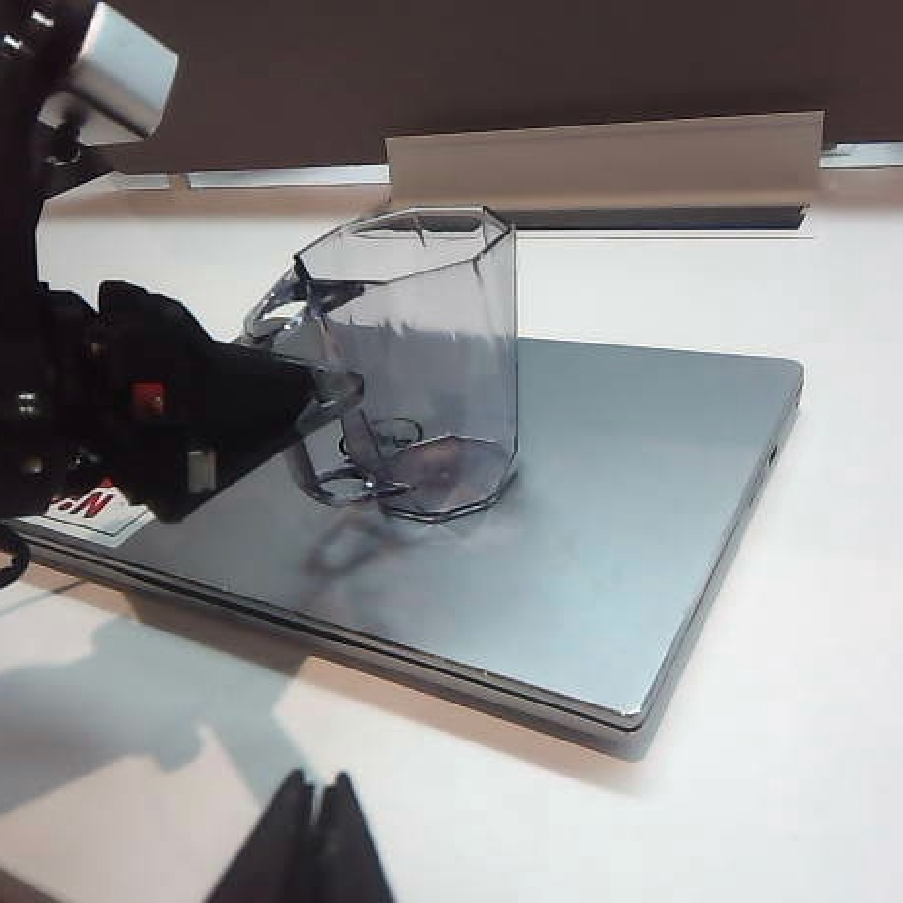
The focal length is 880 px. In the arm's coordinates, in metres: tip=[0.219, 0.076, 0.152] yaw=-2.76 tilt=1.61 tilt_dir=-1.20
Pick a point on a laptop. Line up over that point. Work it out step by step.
Laptop: pixel (629, 526)
Spot straight below the gripper: below the picture
Error right in the picture ≈ 0.072 m
Error up in the picture ≈ 0.210 m
Picture right, in the arm's axes = (cos(yaw), sin(yaw)) = (cos(-2.76), sin(-2.76)) = (-0.928, -0.372)
Picture up, in the arm's axes = (-sin(yaw), cos(yaw)) = (0.372, -0.928)
Move = error right × picture right + error up × picture up = 0.072 × (-0.928, -0.372) + 0.210 × (0.372, -0.928) = (0.011, -0.222) m
New position = tip + move = (0.219, 0.076) + (0.011, -0.222) = (0.230, -0.146) m
Distance to move = √(0.011² + (-0.222)²) = 0.222 m
Lined up before the move (within 0.02 m)? 0.222 ≥ 0.02, so no
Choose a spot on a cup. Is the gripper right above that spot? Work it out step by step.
Cup: pixel (425, 362)
Spot straight below the gripper: below the picture
Error right in the picture ≈ 0.007 m
Error up in the picture ≈ 0.216 m
Picture right, in the arm's axes = (cos(yaw), sin(yaw)) = (cos(-2.76), sin(-2.76)) = (-0.928, -0.372)
Picture up, in the arm's axes = (-sin(yaw), cos(yaw)) = (0.372, -0.928)
Move = error right × picture right + error up × picture up = 0.007 × (-0.928, -0.372) + 0.216 × (0.372, -0.928) = (0.074, -0.203) m
New position = tip + move = (0.219, 0.076) + (0.074, -0.203) = (0.293, -0.127) m
Distance to move = √(0.074² + (-0.203)²) = 0.216 m
Lined up (within 0.02 m)? 0.216 ≥ 0.02, so no
